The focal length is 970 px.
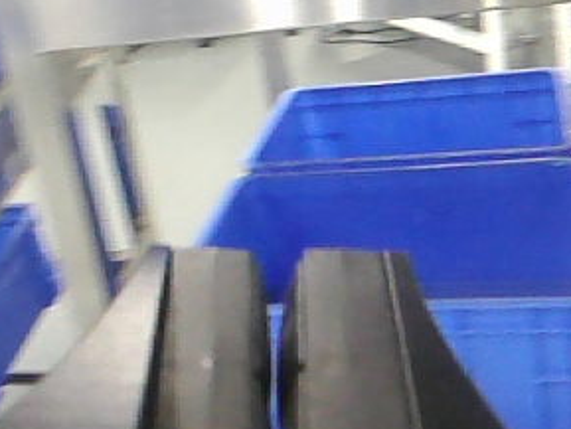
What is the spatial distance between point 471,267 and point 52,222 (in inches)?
22.74

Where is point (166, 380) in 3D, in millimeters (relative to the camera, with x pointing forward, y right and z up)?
(94, -11, -15)

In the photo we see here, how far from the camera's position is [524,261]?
122.1 cm

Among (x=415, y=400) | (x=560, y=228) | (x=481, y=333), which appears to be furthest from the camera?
(x=560, y=228)

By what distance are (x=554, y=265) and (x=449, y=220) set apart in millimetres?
135

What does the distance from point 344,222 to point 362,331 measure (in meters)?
1.137

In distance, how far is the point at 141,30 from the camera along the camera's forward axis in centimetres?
76.0

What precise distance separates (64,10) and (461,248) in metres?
0.640

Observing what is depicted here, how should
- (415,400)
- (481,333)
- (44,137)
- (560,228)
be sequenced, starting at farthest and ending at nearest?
(560,228), (481,333), (44,137), (415,400)

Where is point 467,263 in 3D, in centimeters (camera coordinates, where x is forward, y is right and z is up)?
(123.1, 22.3, -5.9)

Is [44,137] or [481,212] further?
[481,212]

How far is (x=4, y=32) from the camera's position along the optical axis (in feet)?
2.538

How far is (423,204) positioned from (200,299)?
112.7cm

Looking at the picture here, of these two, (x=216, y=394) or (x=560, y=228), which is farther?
(x=560, y=228)

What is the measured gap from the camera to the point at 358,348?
0.096m

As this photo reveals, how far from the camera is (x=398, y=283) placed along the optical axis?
0.107 meters

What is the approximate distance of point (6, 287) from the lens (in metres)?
1.432

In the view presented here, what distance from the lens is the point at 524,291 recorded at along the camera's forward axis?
4.038 feet

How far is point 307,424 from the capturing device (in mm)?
87

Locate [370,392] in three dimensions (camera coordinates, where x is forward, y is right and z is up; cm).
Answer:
(9.0, 0.7, -1.6)

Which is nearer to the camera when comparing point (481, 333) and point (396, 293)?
point (396, 293)

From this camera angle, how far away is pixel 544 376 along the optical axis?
3.107ft

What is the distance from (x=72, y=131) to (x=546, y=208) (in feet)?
2.053
